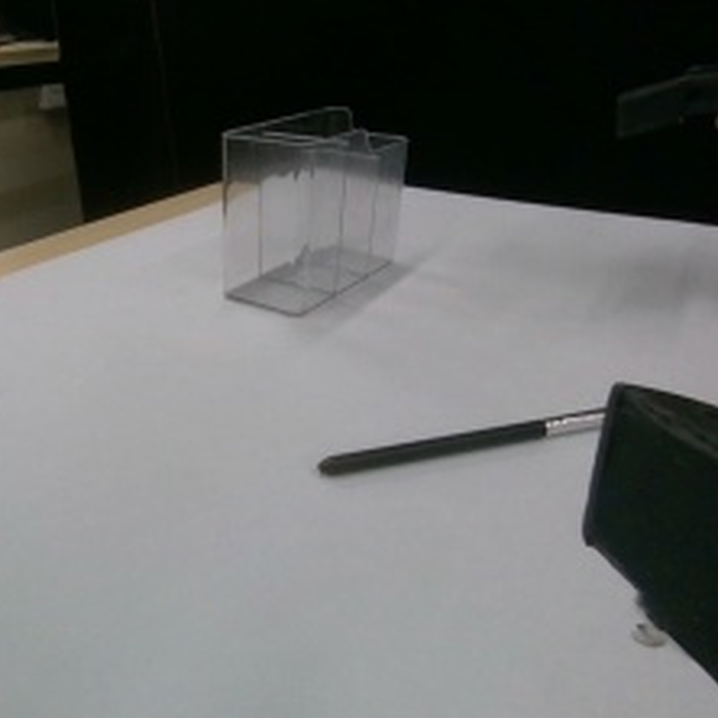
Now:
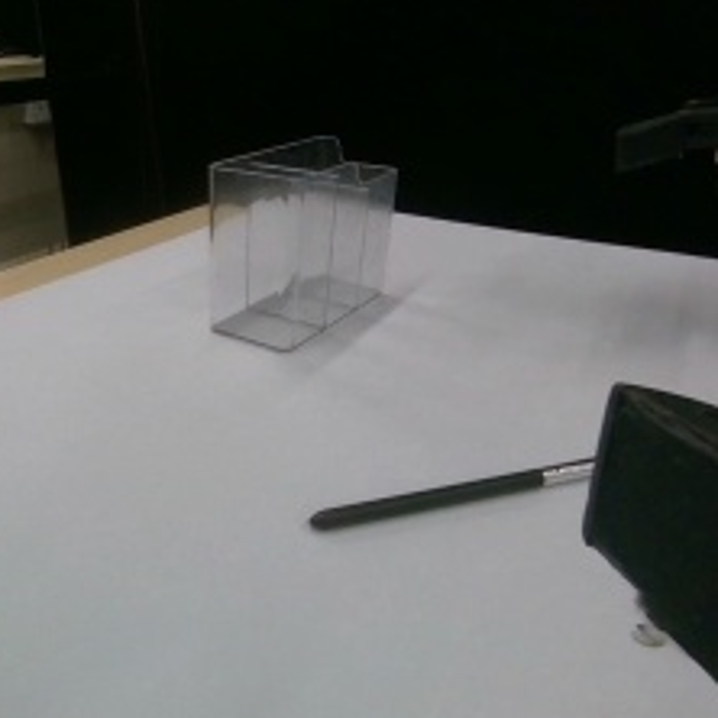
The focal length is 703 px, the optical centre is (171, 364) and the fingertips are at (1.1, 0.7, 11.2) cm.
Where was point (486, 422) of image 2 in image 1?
[492, 378]
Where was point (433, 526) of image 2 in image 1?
[439, 472]
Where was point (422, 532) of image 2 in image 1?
[428, 477]
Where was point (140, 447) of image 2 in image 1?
[155, 404]
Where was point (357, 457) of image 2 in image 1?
[366, 411]
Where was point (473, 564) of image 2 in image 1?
[477, 506]
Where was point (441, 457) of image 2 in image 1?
[448, 410]
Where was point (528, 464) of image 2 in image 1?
[532, 415]
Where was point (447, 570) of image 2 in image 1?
[452, 511]
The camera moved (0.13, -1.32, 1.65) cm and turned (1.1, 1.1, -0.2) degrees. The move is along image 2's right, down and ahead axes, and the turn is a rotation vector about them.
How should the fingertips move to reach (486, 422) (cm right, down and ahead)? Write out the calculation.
In image 1: (492, 378)
Lens distortion: small
Without the rotation = (492, 378) rotated by (-1.1, -1.1, 0.2) degrees = (476, 392)
Disparity in y = 392 - 422 = -30 px
Pixels from centre = 392 - 364 = 28 px
Depth = (focal length · move down - pixels from centre · move ahead) / disparity = (703 · (-1.32) - 28 · 1.65) / (-30) = (-927.96 - 46.2) / (-30) = -974.16 / (-30) = 32.5 cm
Right of the camera = (x - centre x) · depth / focal length = (486 - 171) · 32.5 / 703 = 14.6 cm
Down from the camera = (y - centre y) · depth / focal length = (422 - 364) · 32.5 / 703 = 2.7 cm
Offset = (right, down, depth) - fingertips = (14.6, 2.7, 32.5) - (1.1, 0.7, 11.2) = (13.5, 2.0, 21.3) cm
Between the fingers? no
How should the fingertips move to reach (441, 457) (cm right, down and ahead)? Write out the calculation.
In image 1: (448, 410)
Lens distortion: small
Without the rotation = (448, 410) rotated by (-1.1, -1.1, 0.2) degrees = (433, 424)
Disparity in y = 424 - 457 = -33 px
Pixels from centre = 424 - 364 = 60 px
Depth = (focal length · move down - pixels from centre · move ahead) / disparity = (703 · (-1.32) - 60 · 1.65) / (-33) = (-927.96 - 99) / (-33) = -1026.96 / (-33) = 31.1 cm
Right of the camera = (x - centre x) · depth / focal length = (441 - 171) · 31.1 / 703 = 11.9 cm
Down from the camera = (y - centre y) · depth / focal length = (457 - 364) · 31.1 / 703 = 4.1 cm
Offset = (right, down, depth) - fingertips = (11.9, 4.1, 31.1) - (1.1, 0.7, 11.2) = (10.8, 3.4, 19.9) cm
Between the fingers? no
